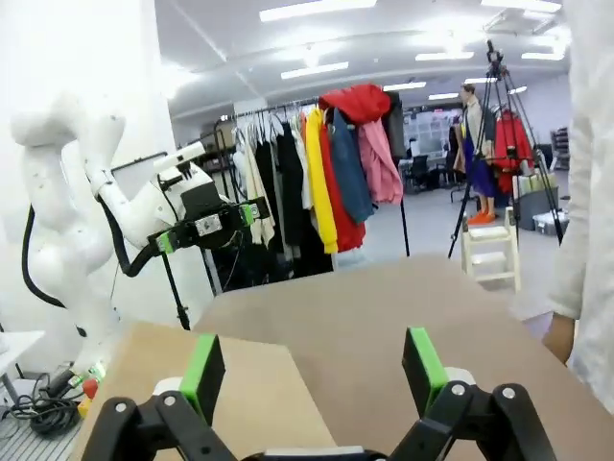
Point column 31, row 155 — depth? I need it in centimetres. 52.7
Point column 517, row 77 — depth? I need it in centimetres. 439.3
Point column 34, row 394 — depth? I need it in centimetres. 66.9
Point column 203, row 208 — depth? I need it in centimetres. 45.4
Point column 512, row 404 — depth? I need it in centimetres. 8.2
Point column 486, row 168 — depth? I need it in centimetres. 394.2
